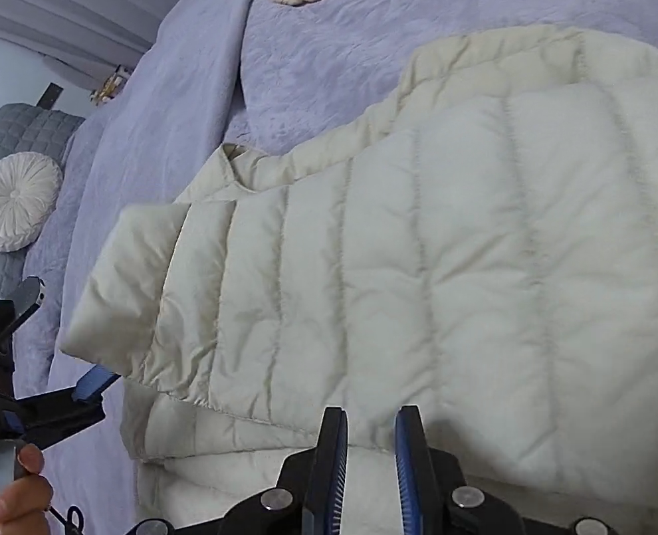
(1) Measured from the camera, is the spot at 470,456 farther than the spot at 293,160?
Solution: No.
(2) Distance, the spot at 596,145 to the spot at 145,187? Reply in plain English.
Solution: roughly 50.9 centimetres
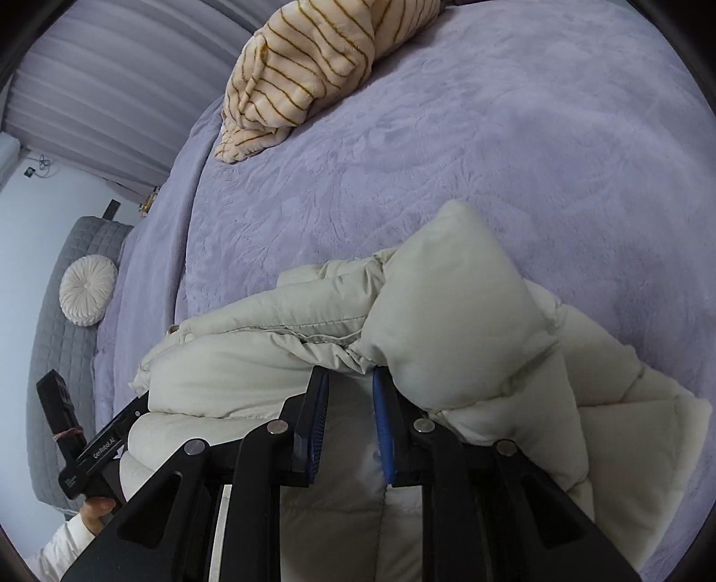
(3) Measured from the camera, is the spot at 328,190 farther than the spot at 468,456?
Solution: Yes.
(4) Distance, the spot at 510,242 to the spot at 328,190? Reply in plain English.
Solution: roughly 12.4 centimetres
